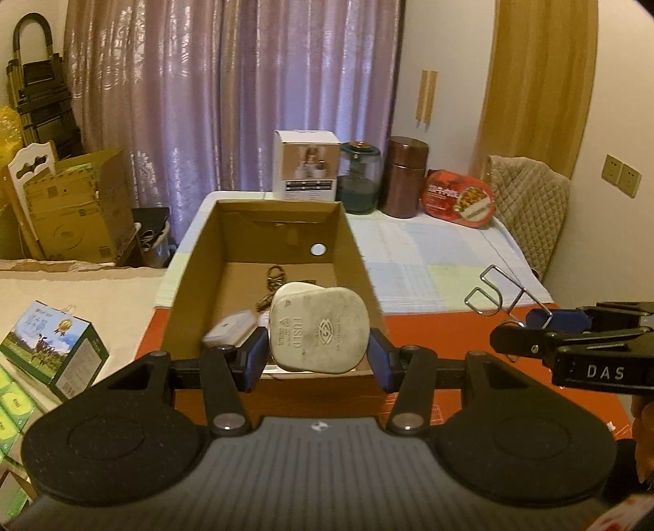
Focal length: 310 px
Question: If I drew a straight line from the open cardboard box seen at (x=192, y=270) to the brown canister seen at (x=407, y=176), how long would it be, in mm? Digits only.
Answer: 552

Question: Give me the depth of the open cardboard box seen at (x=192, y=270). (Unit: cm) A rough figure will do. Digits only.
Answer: 36

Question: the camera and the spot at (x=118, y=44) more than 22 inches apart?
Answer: yes

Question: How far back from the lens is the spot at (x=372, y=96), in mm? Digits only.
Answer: 1426

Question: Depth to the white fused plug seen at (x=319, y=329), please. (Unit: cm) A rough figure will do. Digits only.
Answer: 14

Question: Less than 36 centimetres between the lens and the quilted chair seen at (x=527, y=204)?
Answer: no

